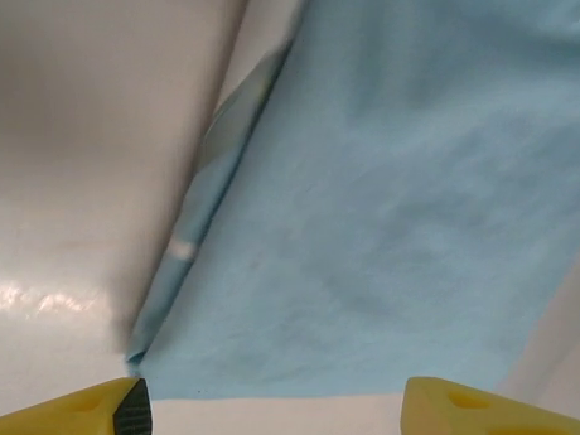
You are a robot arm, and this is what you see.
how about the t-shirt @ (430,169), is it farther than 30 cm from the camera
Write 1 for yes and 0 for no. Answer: 0
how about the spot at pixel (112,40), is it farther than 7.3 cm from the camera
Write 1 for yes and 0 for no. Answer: 1
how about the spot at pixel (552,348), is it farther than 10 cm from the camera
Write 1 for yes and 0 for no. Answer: 1
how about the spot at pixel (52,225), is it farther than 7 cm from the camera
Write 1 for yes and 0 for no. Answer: 1
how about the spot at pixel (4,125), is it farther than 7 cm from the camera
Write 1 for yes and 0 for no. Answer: 1
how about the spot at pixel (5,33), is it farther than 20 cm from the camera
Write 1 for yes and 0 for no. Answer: 0
